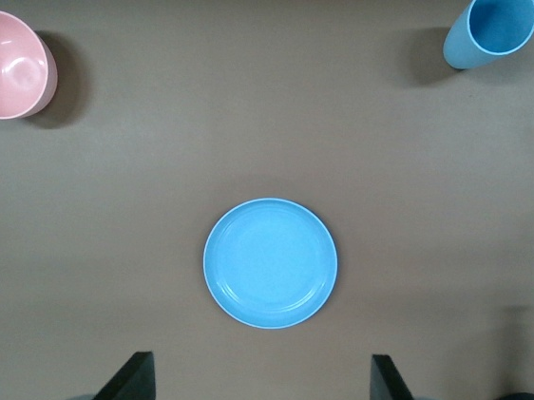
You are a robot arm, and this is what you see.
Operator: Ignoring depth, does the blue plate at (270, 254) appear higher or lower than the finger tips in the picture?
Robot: Higher.
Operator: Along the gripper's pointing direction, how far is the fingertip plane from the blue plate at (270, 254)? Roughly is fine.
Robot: 40cm.
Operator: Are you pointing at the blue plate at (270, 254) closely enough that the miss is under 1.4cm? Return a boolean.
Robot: False
